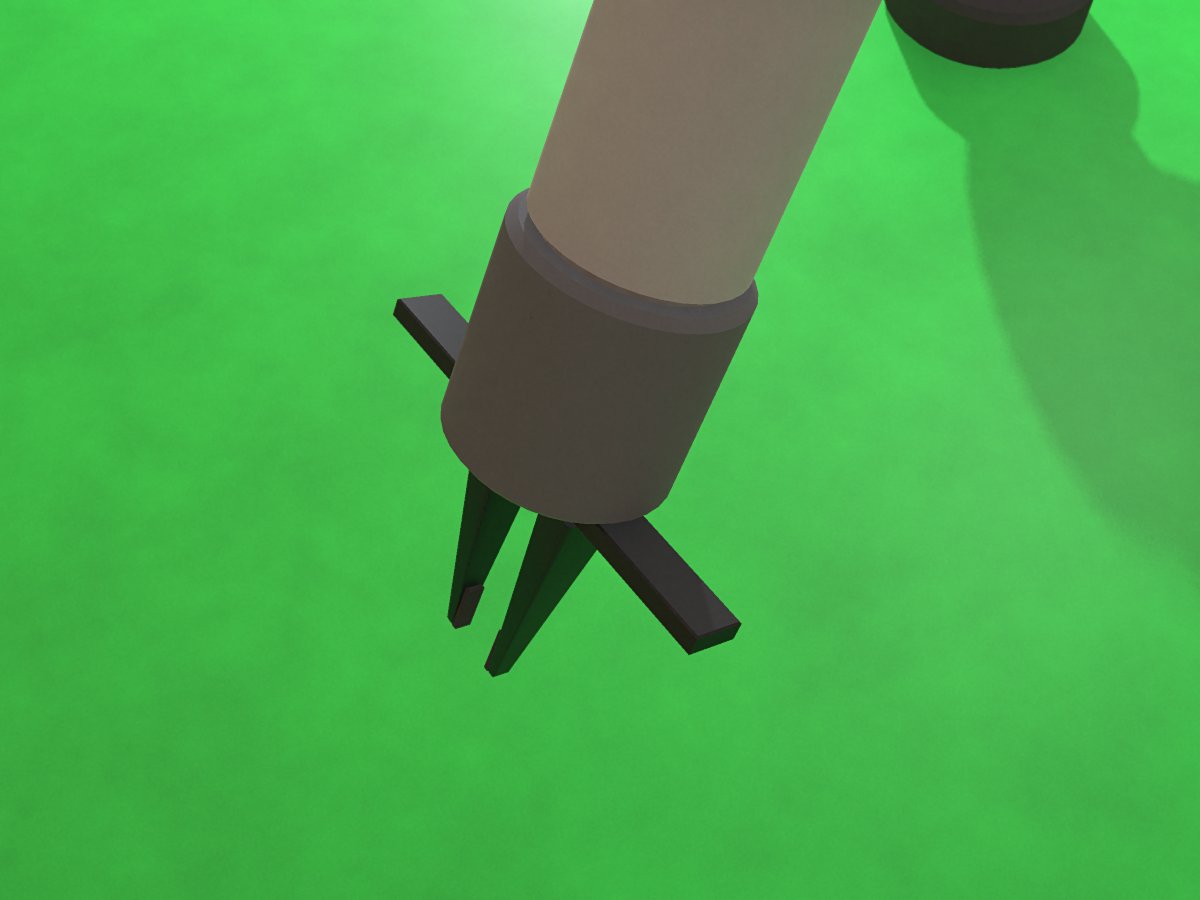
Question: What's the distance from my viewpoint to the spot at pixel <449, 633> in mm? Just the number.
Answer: 552

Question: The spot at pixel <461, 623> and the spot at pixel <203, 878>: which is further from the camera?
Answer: spot at pixel <203, 878>

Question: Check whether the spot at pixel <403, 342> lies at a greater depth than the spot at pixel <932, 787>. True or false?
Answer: True.

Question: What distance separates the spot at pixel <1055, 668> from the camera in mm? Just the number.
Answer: 553

